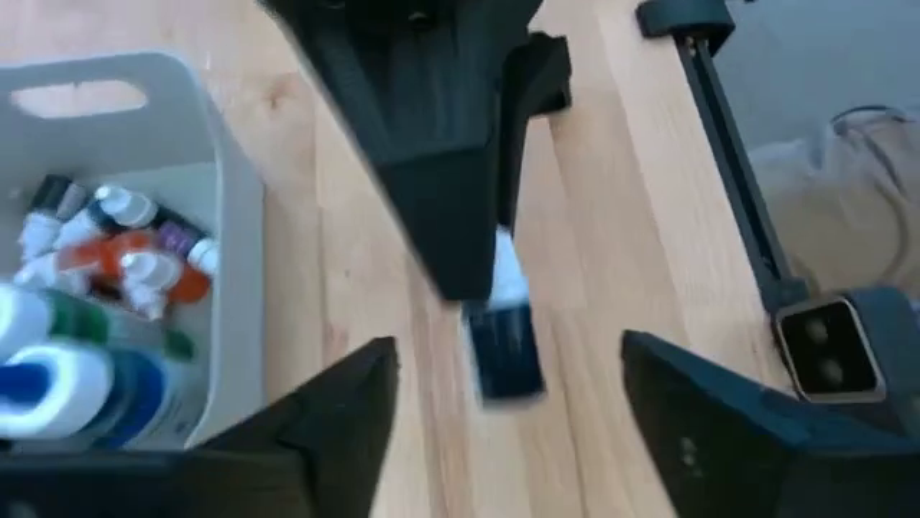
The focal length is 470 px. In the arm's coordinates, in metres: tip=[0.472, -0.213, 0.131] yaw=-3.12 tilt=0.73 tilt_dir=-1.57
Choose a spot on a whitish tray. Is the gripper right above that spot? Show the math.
Whitish tray: at (230, 186)
Spot straight below the gripper: (506, 345)
Error right in the picture ~ -0.117 m
Error up in the picture ~ 0.091 m
Picture right, in the arm's axes = (cos(yaw), sin(yaw)) = (cos(-3.12), sin(-3.12)) = (-1.000, -0.022)
Picture up, in the arm's axes = (-sin(yaw), cos(yaw)) = (0.022, -1.000)
Move = error right * picture right + error up * picture up = -0.117 * (-1.000, -0.022) + 0.091 * (0.022, -1.000) = (0.119, -0.088) m
Target = tip + move = (0.472, -0.213) + (0.119, -0.088) = (0.591, -0.301) m
Distance to move = sqrt(0.119**2 + (-0.088)**2) = 0.148 m
Lined up (within 0.02 m)? 0.148 >= 0.02, so no
